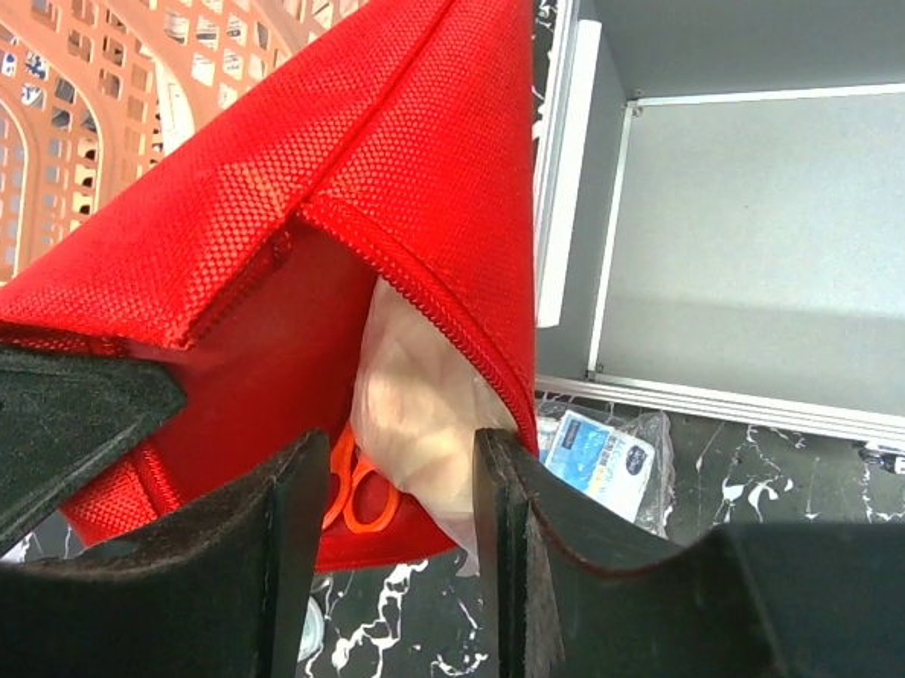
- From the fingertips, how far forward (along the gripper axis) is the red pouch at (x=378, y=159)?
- About 0.017 m
